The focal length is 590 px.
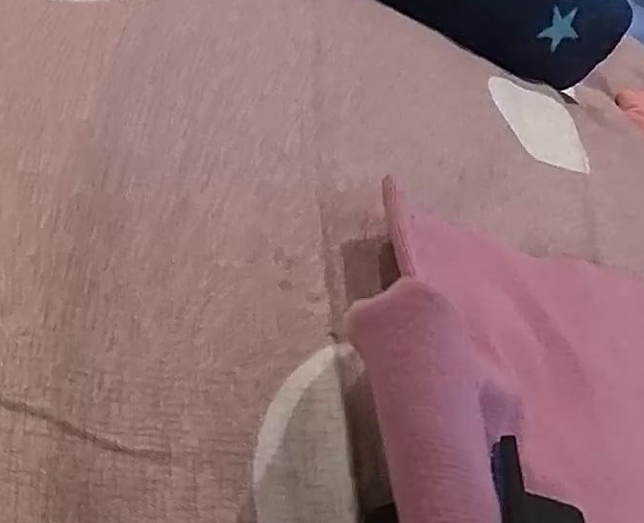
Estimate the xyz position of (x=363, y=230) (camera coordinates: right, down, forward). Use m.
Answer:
(0.010, -0.008, 0.148)

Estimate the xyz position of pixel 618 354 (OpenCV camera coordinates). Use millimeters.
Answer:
(98, 31, 177)

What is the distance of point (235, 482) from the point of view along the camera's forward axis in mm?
93

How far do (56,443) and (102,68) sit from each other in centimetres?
9.1

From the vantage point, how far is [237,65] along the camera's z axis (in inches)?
6.37

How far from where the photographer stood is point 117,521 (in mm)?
81

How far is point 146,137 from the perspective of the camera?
0.13 metres

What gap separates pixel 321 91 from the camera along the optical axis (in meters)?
0.17

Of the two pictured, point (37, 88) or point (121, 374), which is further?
point (37, 88)

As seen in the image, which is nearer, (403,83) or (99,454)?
(99,454)

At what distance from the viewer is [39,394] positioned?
8.6 cm

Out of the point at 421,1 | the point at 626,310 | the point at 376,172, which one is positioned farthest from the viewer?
the point at 421,1

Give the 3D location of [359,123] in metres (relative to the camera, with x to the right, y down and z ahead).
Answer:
(0.010, -0.041, 0.174)

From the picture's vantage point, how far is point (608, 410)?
158 millimetres

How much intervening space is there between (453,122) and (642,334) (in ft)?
0.34

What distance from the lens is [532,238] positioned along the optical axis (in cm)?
18.4

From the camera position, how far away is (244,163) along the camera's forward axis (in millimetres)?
140

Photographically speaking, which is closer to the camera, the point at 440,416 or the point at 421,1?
the point at 440,416

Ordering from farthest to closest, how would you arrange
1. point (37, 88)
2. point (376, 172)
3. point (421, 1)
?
point (421, 1) > point (376, 172) > point (37, 88)

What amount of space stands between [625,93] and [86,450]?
0.62m

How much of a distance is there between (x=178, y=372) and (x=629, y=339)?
0.16 metres

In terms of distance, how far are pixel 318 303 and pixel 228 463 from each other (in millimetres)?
43
